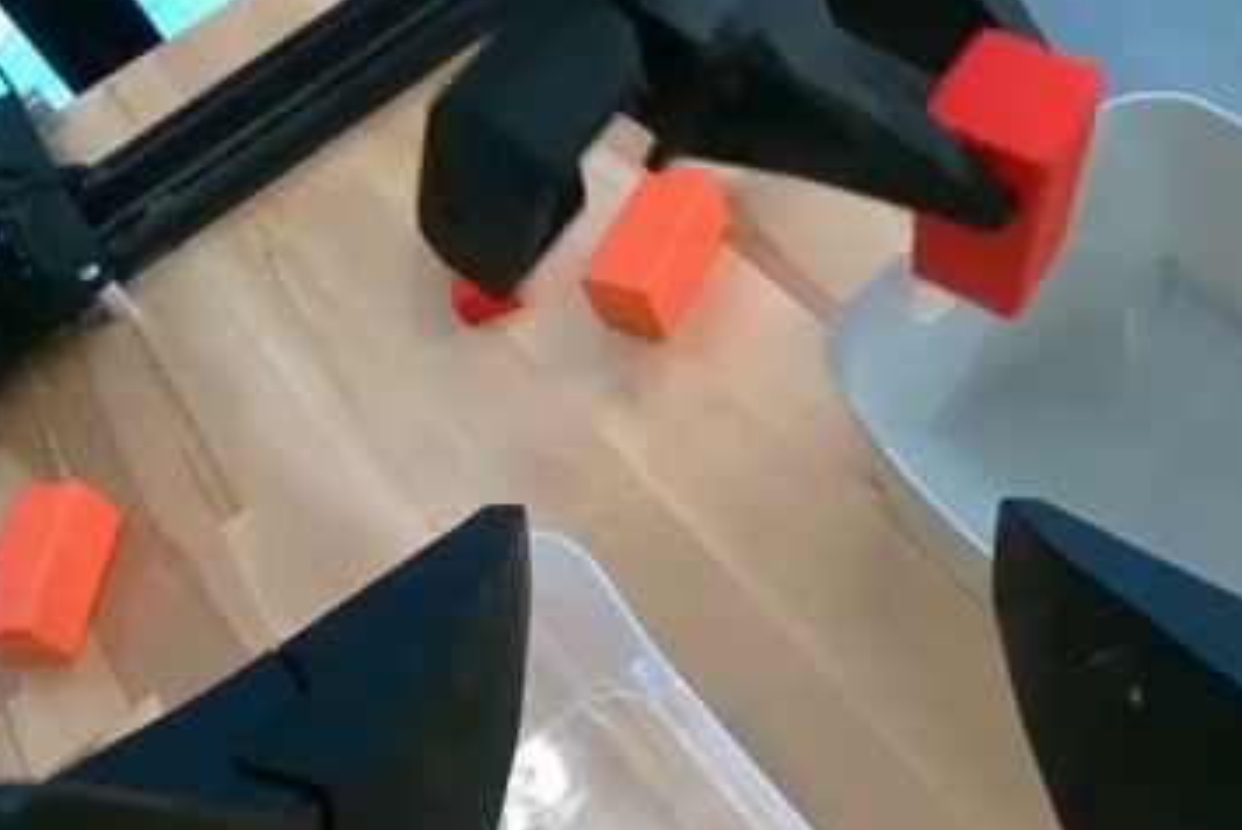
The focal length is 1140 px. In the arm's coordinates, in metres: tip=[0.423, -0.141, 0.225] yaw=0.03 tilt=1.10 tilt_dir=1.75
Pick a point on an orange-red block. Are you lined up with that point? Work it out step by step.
Orange-red block: pixel (1016, 92)
Going straight down, the gripper lands: below the picture
Error right in the picture ≈ 0.046 m
Error up in the picture ≈ 0.139 m
Picture right, in the arm's axes = (cos(yaw), sin(yaw)) = (cos(0.03), sin(0.03)) = (1.000, 0.030)
Picture up, in the arm's axes = (-sin(yaw), cos(yaw)) = (-0.030, 1.000)
Move = error right × picture right + error up × picture up = 0.046 × (1.000, 0.030) + 0.139 × (-0.030, 1.000) = (0.042, 0.140) m
Target = tip + move = (0.423, -0.141) + (0.042, 0.140) = (0.465, -0.001) m
Distance to move = √(0.042² + 0.140²) = 0.146 m
Lined up (within 0.02 m)? 0.146 ≥ 0.02, so no
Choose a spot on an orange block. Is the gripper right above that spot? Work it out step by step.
Orange block: pixel (29, 614)
Going straight down, the gripper lands: below the picture
Error right in the picture ≈ -0.300 m
Error up in the picture ≈ 0.135 m
Picture right, in the arm's axes = (cos(yaw), sin(yaw)) = (cos(0.03), sin(0.03)) = (1.000, 0.030)
Picture up, in the arm's axes = (-sin(yaw), cos(yaw)) = (-0.030, 1.000)
Move = error right × picture right + error up × picture up = -0.300 × (1.000, 0.030) + 0.135 × (-0.030, 1.000) = (-0.304, 0.126) m
Target = tip + move = (0.423, -0.141) + (-0.304, 0.126) = (0.119, -0.015) m
Distance to move = √((-0.304)² + 0.126²) = 0.329 m
Lined up (within 0.02 m)? 0.329 ≥ 0.02, so no
